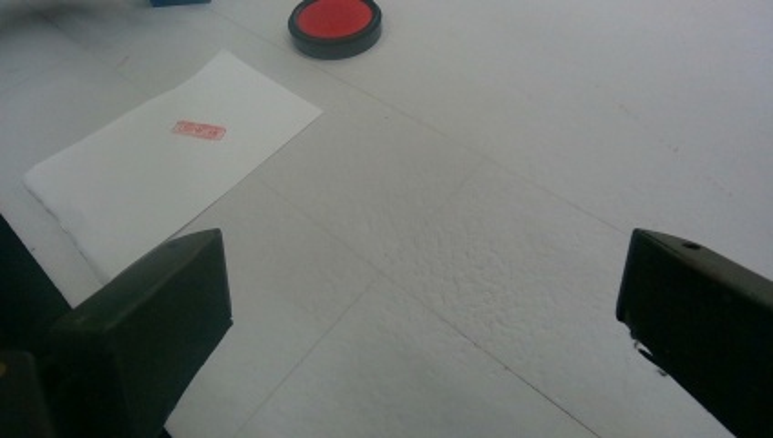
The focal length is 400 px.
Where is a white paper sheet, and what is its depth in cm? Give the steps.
Location: (132, 181)
Edge pixels: (64, 229), (269, 81)
Size in the image = √((269 − 64)² + (229 − 81)²) = 253 px
Physical size ≈ 15.0 cm
Depth = focal length × physical size / size in the image = 400 × 15.0 / 253 = 23.7 cm
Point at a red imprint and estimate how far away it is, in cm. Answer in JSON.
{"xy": [205, 132], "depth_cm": 24.8}
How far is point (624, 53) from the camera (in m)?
0.27
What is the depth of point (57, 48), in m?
0.30
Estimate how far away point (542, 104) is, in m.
0.25
